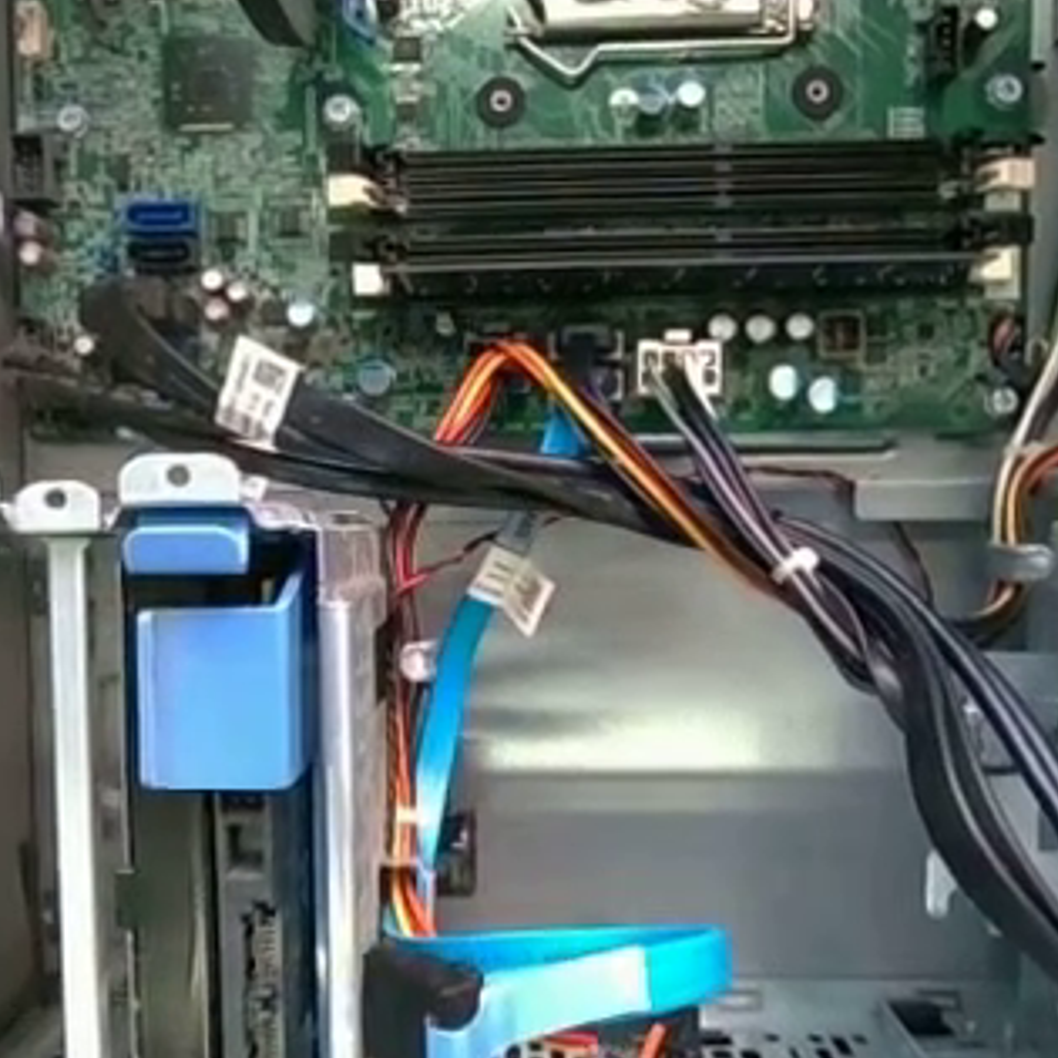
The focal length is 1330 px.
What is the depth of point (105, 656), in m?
0.20
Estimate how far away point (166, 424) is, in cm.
27.4
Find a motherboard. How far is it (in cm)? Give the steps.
Location: (626, 82)
Opposite edges: (18, 117), (1032, 117)
Size in pixels = 1032 - 18 = 1014 px
Real size ≈ 24.4 cm
Depth = focal length * real size / size in pixels = 1330 * 24.4 / 1014 = 32.0 cm
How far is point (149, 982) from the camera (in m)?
0.20
